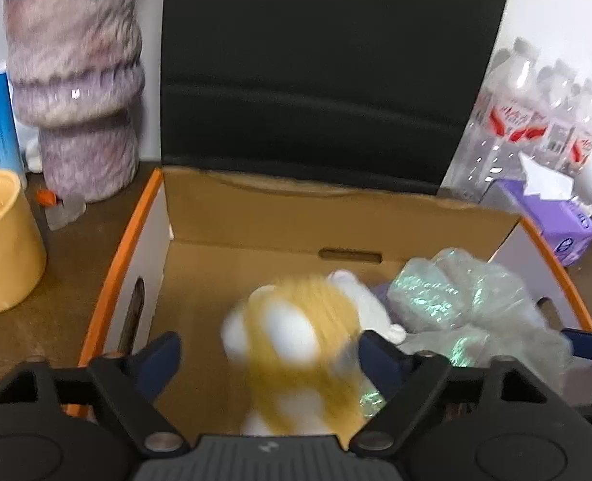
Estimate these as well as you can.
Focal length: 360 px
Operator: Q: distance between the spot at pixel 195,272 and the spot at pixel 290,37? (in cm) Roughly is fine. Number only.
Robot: 19
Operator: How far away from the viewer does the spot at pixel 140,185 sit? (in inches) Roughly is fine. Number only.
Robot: 14
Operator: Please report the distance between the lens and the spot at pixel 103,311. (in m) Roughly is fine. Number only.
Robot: 0.16
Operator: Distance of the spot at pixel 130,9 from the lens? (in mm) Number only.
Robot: 235
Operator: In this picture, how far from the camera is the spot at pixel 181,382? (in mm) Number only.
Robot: 208
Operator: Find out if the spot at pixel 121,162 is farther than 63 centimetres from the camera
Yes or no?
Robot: No.
